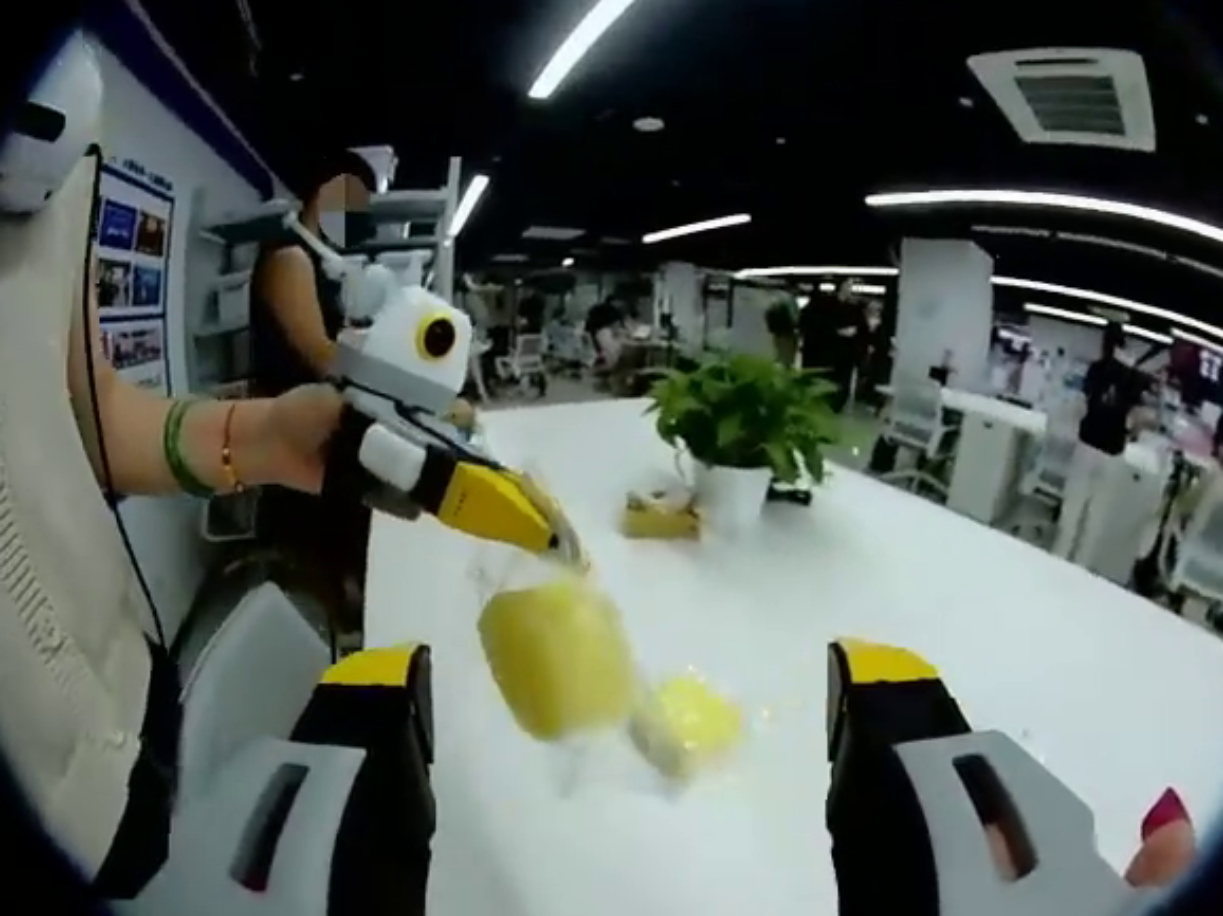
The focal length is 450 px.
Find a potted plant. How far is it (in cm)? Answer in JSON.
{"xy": [754, 419], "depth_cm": 72.8}
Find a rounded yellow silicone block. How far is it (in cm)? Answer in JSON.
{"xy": [555, 650], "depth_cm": 16.4}
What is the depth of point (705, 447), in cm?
77.9
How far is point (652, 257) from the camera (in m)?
5.447
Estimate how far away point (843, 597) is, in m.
0.591
